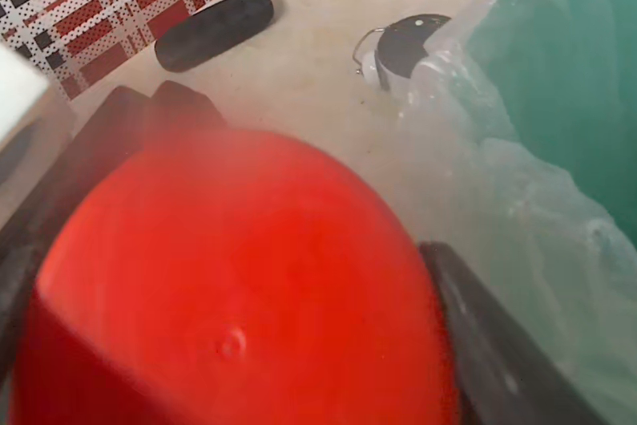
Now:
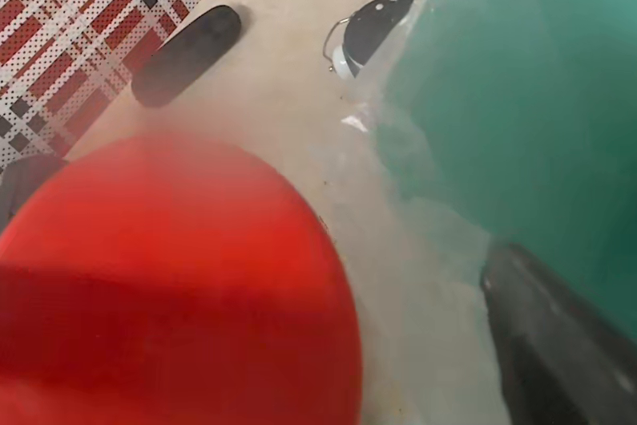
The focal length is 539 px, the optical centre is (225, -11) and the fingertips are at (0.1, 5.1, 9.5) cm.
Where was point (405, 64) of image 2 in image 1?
[485, 31]
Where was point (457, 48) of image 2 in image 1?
[531, 37]
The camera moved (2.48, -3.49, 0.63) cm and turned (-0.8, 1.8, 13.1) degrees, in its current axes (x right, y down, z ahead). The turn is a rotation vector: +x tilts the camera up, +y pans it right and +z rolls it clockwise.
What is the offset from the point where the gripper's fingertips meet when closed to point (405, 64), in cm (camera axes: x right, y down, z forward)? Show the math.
Same point in image 1: (485, 31)
Lens distortion: small
Corrected for the turn = (485, 31) rotated by (0.8, -1.8, -13.1) degrees = (466, -34)
Disparity in y = -34 - 64 = -98 px
Pixels from centre = -34 - (-11) = -23 px
Depth = (focal length · move down - pixels from centre · move ahead) / disparity = (539 · (-3.49) - (-23) · 0.63) / (-98) = (-1881.11 - (-14.49)) / (-98) = -1866.62 / (-98) = 19.0 cm
Right of the camera ≈ 6.4 cm
Down from the camera ≈ 2.5 cm
From the fingertips = (right, down, depth) - fingertips = (6.4, 2.5, 19.0) - (0.1, 5.1, 9.5) = (6.3, -2.6, 9.5) cm
Is that point where the fingertips would close? no
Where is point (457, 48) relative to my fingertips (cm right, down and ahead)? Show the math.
Same point in image 1: (531, 37)
Lens distortion: small
Corrected for the turn = (531, 37) rotated by (0.8, -1.8, -13.1) degrees = (511, -39)
Disparity in y = -39 - 48 = -87 px
Pixels from centre = -39 - (-11) = -28 px
Depth = (focal length · move down - pixels from centre · move ahead) / disparity = (539 · (-3.49) - (-28) · 0.63) / (-87) = (-1881.11 - (-17.64)) / (-87) = -1863.47 / (-87) = 21.4 cm
Right of the camera = (x - centre x) · depth / focal length = (457 - 225) · 21.4 / 539 = 9.2 cm
Down from the camera = (y - centre y) · depth / focal length = (48 - (-11)) · 21.4 / 539 = 2.3 cm
From the fingertips = (right, down, depth) - fingertips = (9.2, 2.3, 21.4) - (0.1, 5.1, 9.5) = (9.1, -2.8, 11.9) cm
Is that point where the fingertips would close? no
